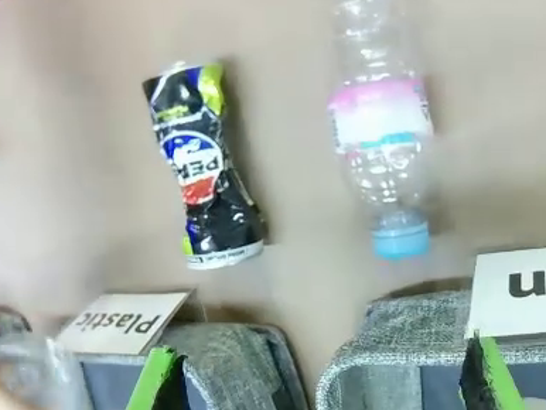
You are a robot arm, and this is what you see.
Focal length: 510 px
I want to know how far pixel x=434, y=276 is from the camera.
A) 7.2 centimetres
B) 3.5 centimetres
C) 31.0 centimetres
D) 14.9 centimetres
C
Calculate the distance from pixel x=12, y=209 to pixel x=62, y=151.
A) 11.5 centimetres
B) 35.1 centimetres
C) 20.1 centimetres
A
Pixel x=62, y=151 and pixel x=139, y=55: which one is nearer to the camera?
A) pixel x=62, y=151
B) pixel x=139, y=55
B
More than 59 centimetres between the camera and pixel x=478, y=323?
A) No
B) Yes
A
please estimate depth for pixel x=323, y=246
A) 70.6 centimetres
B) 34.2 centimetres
B
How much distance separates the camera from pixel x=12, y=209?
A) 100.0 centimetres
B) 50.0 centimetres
B
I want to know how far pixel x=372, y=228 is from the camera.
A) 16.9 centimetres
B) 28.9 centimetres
B
